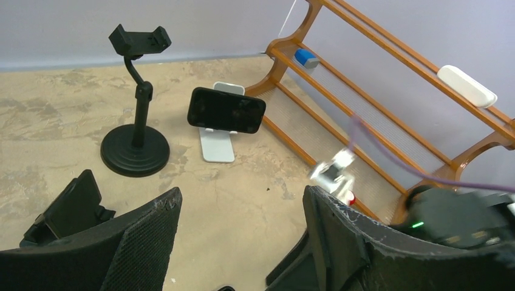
Query: If only the right half of the picture were kept, would the phone stand at <135, 148> be cropped out?
Result: yes
Query: If only the right half of the picture were kept, would the phone stand at <135, 148> be cropped out?
Result: yes
